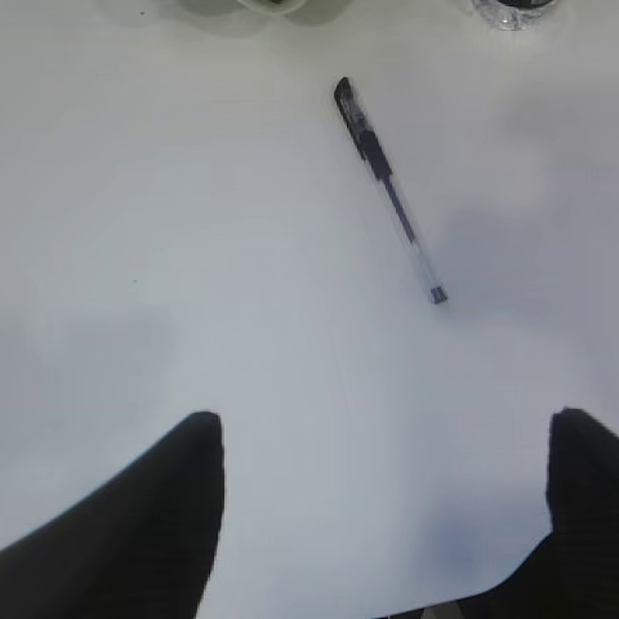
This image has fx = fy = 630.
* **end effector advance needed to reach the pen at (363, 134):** 29.0 cm
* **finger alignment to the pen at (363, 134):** Left by 1.2 cm, up by 2.2 cm
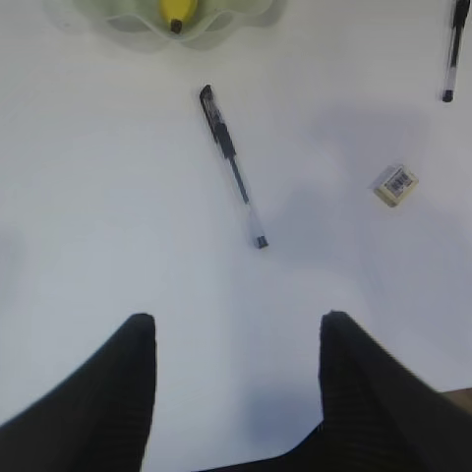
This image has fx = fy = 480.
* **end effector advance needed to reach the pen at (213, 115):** 32.3 cm
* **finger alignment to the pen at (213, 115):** Left by 1.9 cm, up by 0.7 cm
